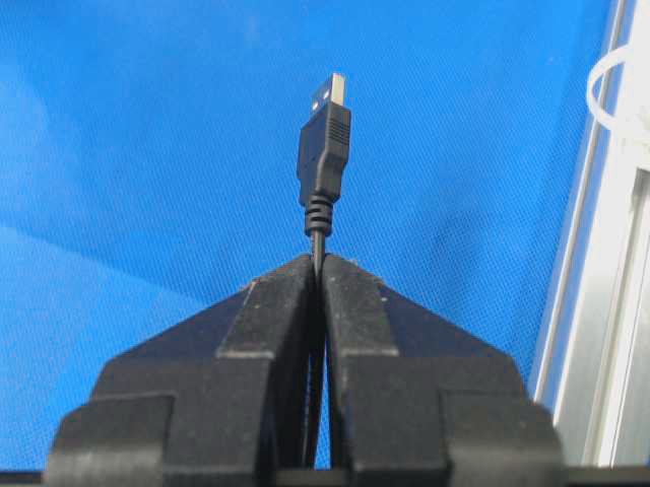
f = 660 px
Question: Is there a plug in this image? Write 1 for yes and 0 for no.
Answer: 1

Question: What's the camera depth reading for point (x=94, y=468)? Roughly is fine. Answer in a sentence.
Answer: I'd say 3 inches.

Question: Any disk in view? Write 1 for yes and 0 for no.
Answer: 0

